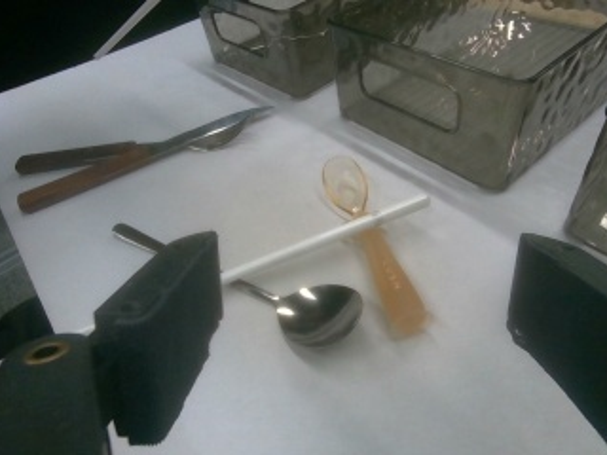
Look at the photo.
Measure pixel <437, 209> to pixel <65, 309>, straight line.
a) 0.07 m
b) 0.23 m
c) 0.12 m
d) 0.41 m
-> b
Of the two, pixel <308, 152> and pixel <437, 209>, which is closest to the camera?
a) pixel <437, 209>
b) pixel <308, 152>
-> a
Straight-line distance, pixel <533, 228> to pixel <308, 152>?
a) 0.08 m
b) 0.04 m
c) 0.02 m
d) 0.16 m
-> d
